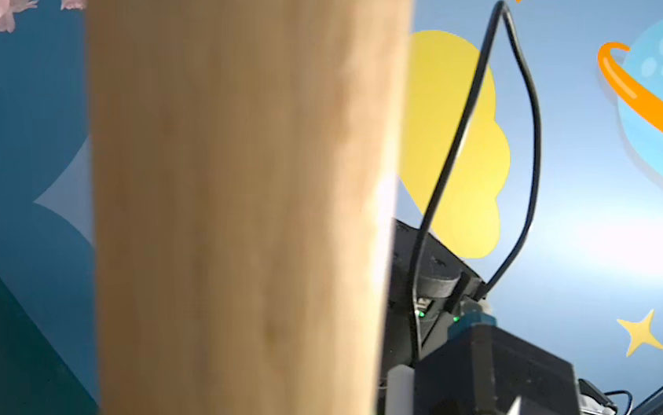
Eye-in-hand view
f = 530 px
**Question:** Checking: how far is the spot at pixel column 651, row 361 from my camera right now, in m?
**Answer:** Depth: 0.813 metres.

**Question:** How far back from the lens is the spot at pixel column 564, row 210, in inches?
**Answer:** Maybe 30.2 inches.

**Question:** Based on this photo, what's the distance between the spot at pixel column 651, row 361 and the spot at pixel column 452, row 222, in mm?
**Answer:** 325 millimetres or so.

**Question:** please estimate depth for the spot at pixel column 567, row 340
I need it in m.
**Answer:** The camera is 0.786 metres from the spot at pixel column 567, row 340.

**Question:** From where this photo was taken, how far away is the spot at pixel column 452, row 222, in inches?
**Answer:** 29.2 inches.

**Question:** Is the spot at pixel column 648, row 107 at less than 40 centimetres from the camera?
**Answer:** No.

